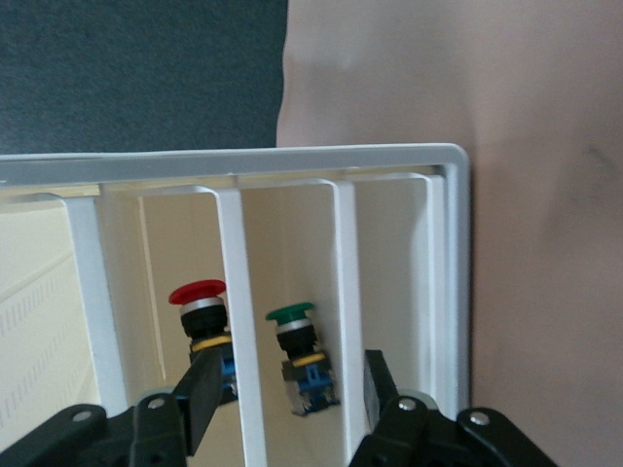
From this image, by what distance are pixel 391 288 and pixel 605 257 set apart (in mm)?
138

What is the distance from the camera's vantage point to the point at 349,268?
0.228 m

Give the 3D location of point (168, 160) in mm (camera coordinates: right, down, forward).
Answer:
(-68, -36, 175)

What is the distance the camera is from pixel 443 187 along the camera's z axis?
242 millimetres

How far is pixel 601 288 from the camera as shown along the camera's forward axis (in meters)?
0.177

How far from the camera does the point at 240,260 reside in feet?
0.653

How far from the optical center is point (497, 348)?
238mm

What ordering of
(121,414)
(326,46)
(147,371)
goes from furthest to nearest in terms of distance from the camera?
(326,46), (147,371), (121,414)

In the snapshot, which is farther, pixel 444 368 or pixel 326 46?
pixel 326 46

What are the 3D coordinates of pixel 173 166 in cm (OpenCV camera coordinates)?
(-6.6, -3.3, 17.6)

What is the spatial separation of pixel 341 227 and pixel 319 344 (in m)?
0.108

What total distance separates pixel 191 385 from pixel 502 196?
198mm

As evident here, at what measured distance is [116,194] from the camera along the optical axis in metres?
0.183

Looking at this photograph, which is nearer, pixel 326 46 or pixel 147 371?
pixel 147 371

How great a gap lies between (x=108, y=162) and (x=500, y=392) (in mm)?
259

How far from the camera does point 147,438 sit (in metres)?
0.093

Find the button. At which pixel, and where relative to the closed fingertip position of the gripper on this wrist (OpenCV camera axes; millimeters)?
(203, 326), offset (-68, 1, 103)

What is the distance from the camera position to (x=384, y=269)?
11.12 inches
